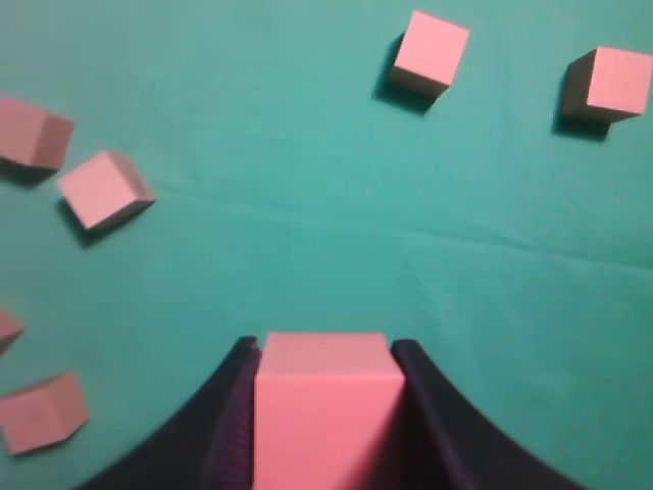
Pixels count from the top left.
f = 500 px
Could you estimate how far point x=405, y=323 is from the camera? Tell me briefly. Approximately 29 cm.
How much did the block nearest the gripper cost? Can't tell from the photo.
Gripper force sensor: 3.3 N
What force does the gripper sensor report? 3.3 N
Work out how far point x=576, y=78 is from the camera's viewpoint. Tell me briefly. Approximately 28 cm.
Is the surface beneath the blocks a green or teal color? Yes, it is.
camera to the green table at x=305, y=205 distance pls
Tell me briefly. 29 cm from the camera.
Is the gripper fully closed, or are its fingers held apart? The gripper is partly open, with its fingers held apart around a pink block.
